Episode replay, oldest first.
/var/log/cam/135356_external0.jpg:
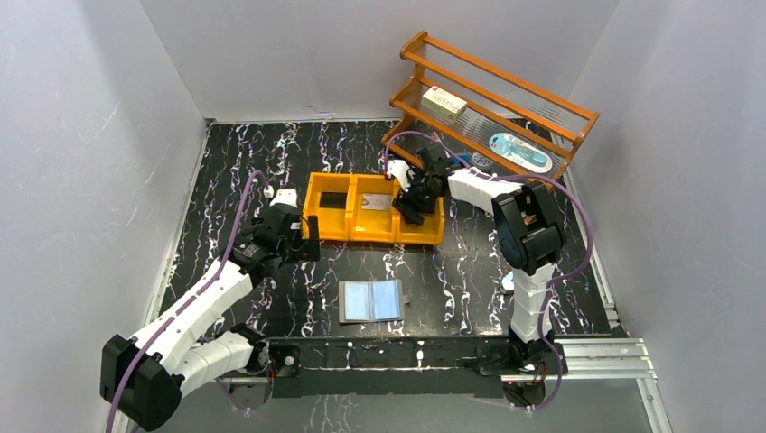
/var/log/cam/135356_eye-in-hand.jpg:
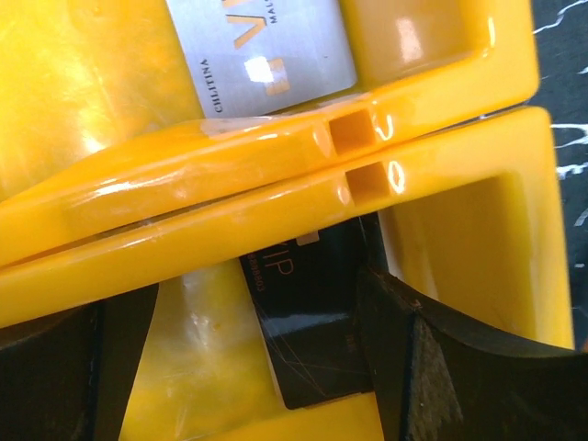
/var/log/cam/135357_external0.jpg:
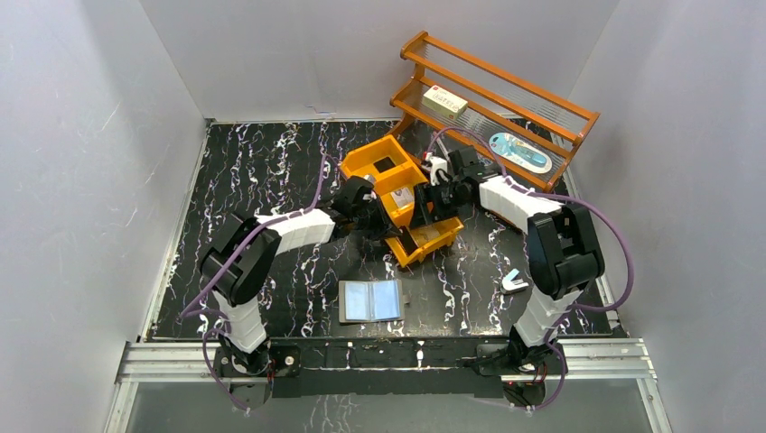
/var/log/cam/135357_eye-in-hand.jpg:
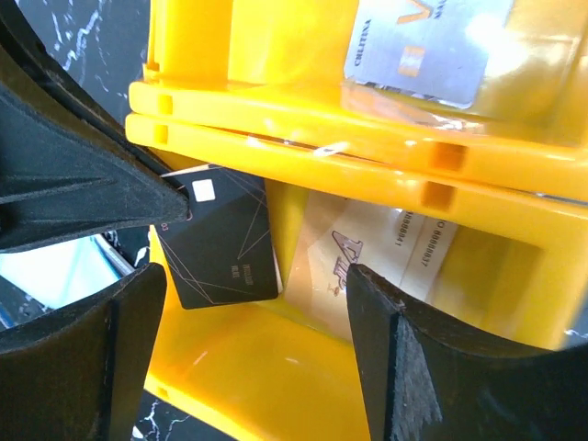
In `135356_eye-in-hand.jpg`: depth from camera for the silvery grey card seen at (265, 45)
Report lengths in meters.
0.134
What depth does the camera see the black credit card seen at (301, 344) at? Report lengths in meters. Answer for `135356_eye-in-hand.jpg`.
0.151
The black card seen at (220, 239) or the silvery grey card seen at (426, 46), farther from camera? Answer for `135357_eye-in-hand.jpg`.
black card
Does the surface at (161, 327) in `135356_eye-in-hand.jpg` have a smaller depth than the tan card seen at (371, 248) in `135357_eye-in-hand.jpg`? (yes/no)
yes
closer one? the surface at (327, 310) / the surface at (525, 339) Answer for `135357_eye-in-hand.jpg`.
surface at (525, 339)
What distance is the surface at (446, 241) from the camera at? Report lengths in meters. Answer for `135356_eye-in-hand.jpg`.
0.113
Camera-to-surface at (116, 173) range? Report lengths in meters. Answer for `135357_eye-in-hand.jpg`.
0.152
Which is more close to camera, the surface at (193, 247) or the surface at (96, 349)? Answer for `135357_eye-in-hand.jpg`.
surface at (96, 349)
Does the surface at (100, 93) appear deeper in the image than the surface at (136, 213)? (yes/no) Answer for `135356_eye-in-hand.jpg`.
yes
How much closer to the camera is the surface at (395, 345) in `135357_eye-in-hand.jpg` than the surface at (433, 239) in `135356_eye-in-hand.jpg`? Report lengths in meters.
0.026
